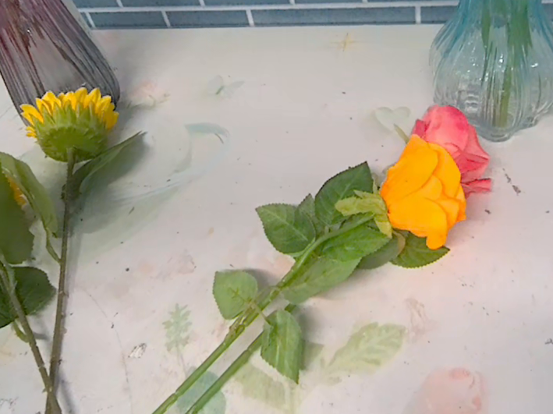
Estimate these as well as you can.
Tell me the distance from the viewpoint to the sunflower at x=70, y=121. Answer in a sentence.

The sunflower at x=70, y=121 appears at a camera distance of 50 cm.

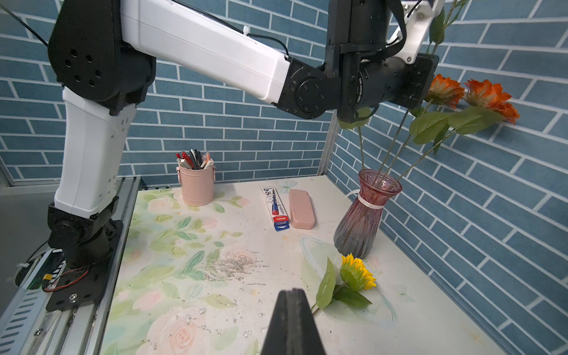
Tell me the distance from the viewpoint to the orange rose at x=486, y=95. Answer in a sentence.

The orange rose at x=486, y=95 appears at a camera distance of 36 cm.

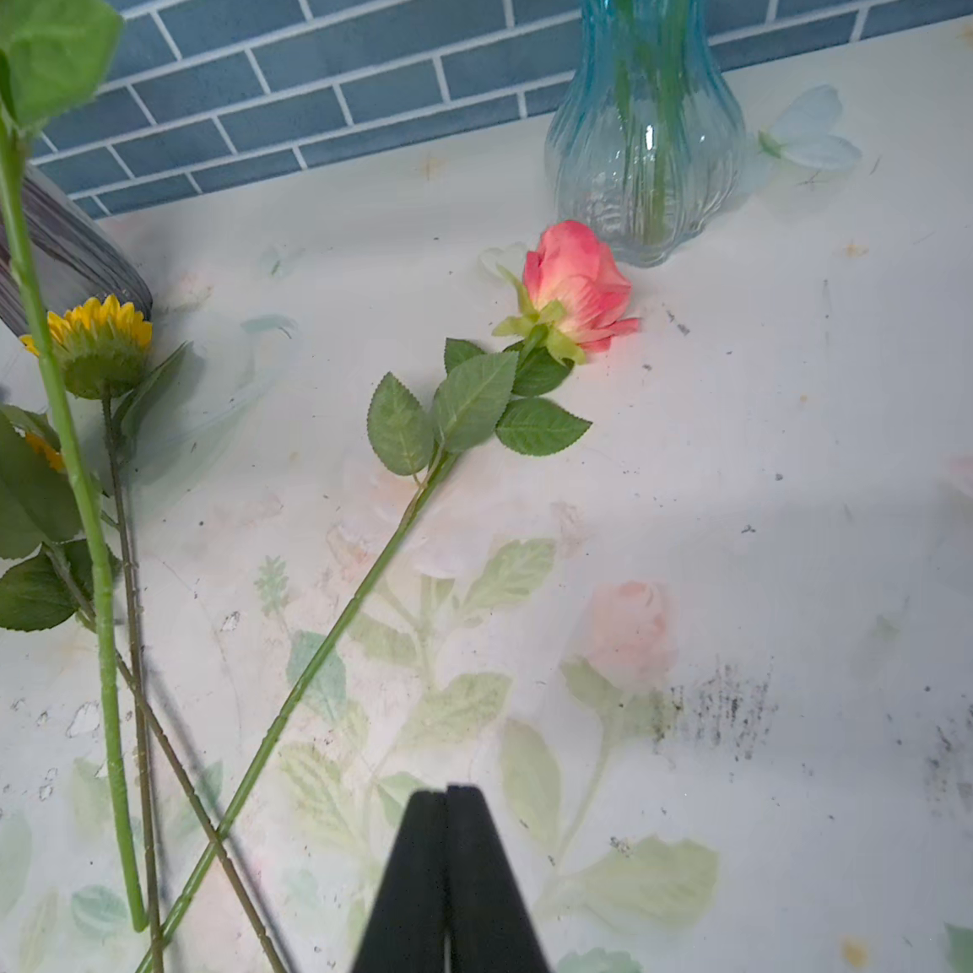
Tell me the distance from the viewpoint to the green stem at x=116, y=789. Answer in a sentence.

The green stem at x=116, y=789 appears at a camera distance of 29 cm.

